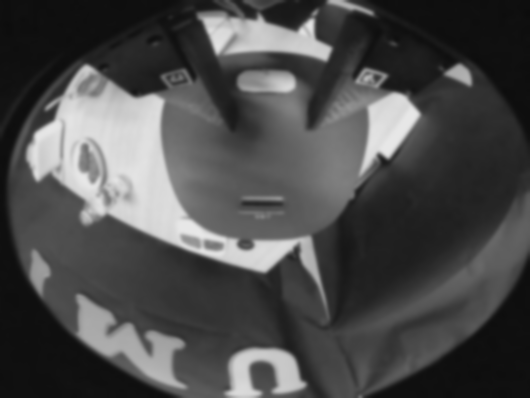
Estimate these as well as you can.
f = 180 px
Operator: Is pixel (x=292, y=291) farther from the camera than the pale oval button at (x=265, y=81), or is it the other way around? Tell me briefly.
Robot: I think pixel (x=292, y=291).
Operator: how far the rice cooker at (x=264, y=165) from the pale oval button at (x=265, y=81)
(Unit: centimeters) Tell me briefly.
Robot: My estimate is 8.7 centimeters.
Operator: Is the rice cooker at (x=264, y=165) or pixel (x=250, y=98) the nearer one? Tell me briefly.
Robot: Looks like pixel (x=250, y=98).
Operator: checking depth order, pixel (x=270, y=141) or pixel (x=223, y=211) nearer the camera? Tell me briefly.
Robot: Pixel (x=270, y=141) is nearer the lens.
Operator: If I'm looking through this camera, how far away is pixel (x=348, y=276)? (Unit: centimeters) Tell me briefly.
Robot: Depth: 69.1 centimeters.
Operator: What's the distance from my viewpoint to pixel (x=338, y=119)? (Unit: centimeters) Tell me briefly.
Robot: That's 11.5 centimeters.
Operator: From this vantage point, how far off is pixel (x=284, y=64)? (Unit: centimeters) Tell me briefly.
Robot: About 10.2 centimeters from the camera.
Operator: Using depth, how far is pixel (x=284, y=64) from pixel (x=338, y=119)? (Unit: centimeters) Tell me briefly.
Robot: Straight line: 6.9 centimeters.
